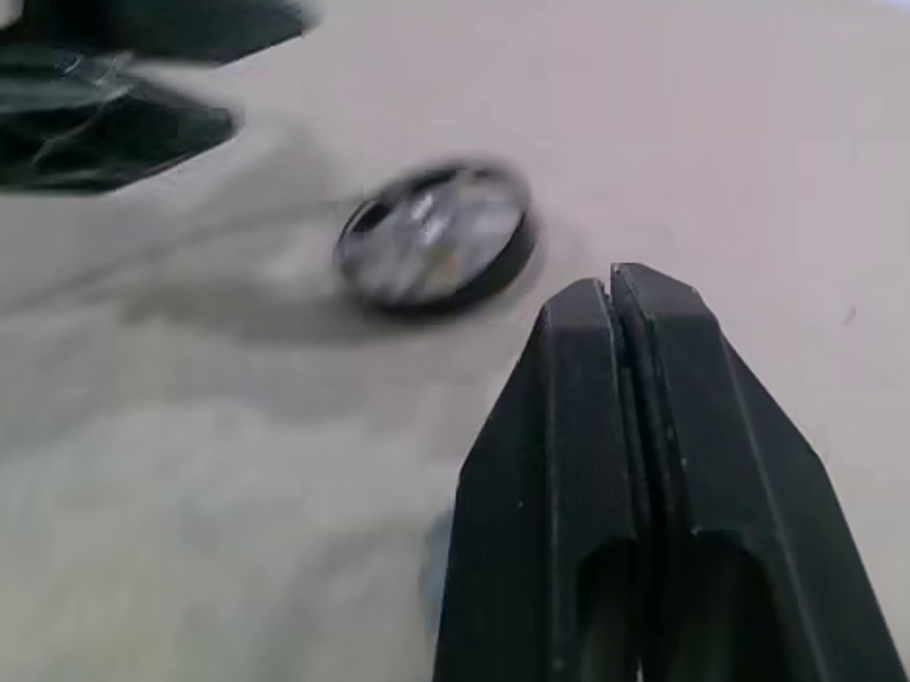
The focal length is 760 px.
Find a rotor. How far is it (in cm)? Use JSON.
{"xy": [437, 234], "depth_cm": 29.4}
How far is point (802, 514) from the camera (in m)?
0.062
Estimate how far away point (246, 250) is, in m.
0.298
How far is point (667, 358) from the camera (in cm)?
7.2
